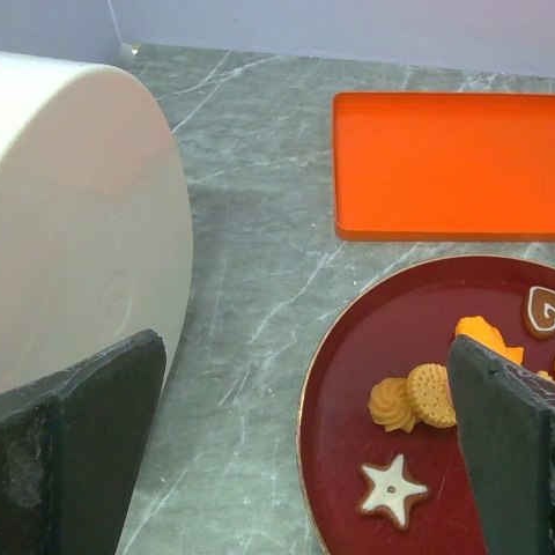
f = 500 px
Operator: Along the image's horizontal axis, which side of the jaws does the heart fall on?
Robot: right
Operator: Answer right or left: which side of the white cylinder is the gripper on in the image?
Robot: right
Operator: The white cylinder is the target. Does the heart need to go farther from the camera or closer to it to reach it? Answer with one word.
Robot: closer
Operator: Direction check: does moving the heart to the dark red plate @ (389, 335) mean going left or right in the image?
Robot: left
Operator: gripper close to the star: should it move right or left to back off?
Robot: left
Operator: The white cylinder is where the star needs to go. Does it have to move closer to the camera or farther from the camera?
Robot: closer
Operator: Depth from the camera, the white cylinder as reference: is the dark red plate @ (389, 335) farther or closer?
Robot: farther
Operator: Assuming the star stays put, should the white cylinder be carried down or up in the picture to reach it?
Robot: down
